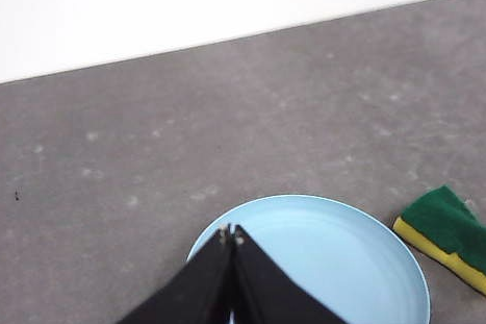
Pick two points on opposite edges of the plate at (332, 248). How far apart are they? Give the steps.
Real size ≈ 19.2 cm
Edges: (225, 213), (429, 299)
Size in pixels = sqrt((429 - 225)^2 + (299 - 213)^2) = 221 px
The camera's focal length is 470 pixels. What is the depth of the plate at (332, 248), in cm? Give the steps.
Distance = focal length * real size / size in pixels = 470 * 19.2 / 221 = 40.8 cm
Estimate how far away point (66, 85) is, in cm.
72.8
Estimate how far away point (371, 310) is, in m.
0.395
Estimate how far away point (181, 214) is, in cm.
49.9
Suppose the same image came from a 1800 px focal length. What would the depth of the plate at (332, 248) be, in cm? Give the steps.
Distance = focal length * real size / size in pixels = 1800 * 19.2 / 221 = 156.4 cm
